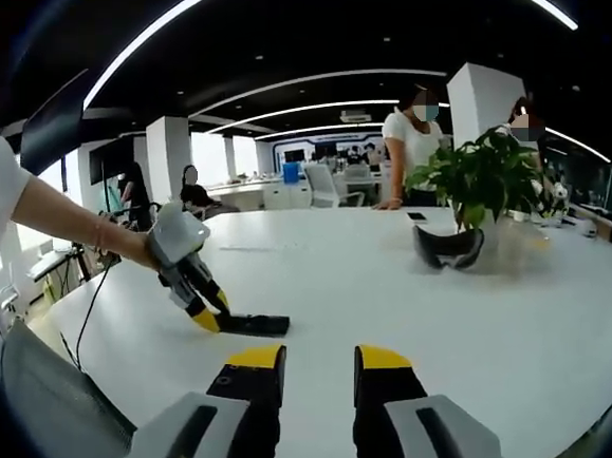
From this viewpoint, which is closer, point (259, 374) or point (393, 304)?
point (259, 374)

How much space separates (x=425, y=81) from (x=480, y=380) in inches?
169.63

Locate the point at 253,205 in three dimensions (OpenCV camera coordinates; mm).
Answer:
(-799, -361, 3302)

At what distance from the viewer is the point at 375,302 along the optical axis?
0.358 metres

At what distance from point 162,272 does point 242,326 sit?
0.148 meters

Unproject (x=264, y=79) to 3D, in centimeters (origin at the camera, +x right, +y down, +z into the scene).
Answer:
(-67.5, -237.8, 292.4)

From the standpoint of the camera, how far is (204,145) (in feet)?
15.448

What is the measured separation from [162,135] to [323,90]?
122.67 inches

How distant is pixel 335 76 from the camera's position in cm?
307.3

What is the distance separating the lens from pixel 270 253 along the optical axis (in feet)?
2.075

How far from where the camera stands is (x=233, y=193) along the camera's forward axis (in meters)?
3.258

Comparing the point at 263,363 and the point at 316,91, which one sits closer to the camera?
the point at 263,363

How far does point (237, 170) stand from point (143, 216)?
3.266 m

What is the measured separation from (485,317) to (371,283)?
0.234m

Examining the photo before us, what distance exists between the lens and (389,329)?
0.936 feet

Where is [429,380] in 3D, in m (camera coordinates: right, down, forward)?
(0.141, 0.174, 0.184)

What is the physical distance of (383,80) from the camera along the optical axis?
3.141 m

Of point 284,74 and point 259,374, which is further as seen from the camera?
point 284,74

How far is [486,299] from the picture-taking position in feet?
0.956

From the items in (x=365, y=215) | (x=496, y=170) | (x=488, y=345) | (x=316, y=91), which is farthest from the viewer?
(x=316, y=91)

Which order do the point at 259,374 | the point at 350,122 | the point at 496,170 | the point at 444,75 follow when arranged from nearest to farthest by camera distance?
the point at 259,374 < the point at 496,170 < the point at 444,75 < the point at 350,122

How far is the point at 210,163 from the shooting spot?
16.001ft

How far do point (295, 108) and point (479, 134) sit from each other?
3799 mm
